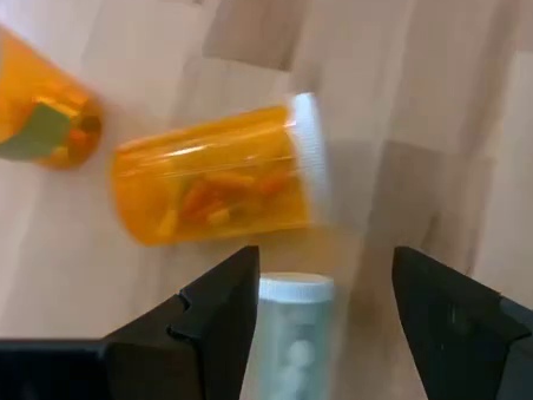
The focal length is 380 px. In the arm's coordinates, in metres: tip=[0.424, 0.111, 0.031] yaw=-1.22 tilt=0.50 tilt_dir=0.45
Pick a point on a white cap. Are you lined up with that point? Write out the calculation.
White cap: at (289, 288)
Where the gripper would land: (330, 263)
Error right in the image ≈ -0.015 m
Error up in the image ≈ -0.008 m
Image right, in the arm's axes = (cos(yaw), sin(yaw)) = (cos(-1.22), sin(-1.22)) = (0.344, -0.939)
Image up, in the arm's axes = (-sin(yaw), cos(yaw)) = (0.939, 0.344)
Move = error right · image right + error up · image up = -0.015 · (0.344, -0.939) + (-0.008) · (0.939, 0.344) = (-0.013, 0.011) m
New position = tip + move = (0.424, 0.111) + (-0.013, 0.011) = (0.411, 0.122) m
Distance to move = √((-0.013)² + 0.011²) = 0.017 m
Lined up (within 0.02 m)? 0.017 < 0.02, so yes
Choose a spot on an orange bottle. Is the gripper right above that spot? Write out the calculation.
Orange bottle: at (223, 178)
Where the gripper would land: (330, 263)
Error right in the image ≈ -0.035 m
Error up in the image ≈ 0.028 m
Image right, in the arm's axes = (cos(yaw), sin(yaw)) = (cos(-1.22), sin(-1.22)) = (0.344, -0.939)
Image up, in the arm's axes = (-sin(yaw), cos(yaw)) = (0.939, 0.344)
Move = error right · image right + error up · image up = -0.035 · (0.344, -0.939) + 0.028 · (0.939, 0.344) = (0.014, 0.042) m
New position = tip + move = (0.424, 0.111) + (0.014, 0.042) = (0.438, 0.153) m
Distance to move = √(0.014² + 0.042²) = 0.044 m
Lined up (within 0.02 m)? 0.044 ≥ 0.02, so no
